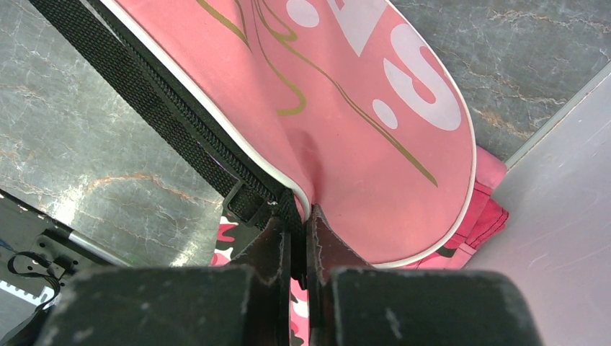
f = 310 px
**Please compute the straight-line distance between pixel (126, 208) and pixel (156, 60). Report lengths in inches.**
12.0 in.

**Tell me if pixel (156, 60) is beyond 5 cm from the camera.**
Yes.

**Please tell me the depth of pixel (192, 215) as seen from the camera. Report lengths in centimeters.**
35.3 cm.

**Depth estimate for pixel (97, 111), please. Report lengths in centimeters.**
31.2 cm.

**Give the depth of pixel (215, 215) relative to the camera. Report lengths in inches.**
13.9 in.

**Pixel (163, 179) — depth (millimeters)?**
338 mm.

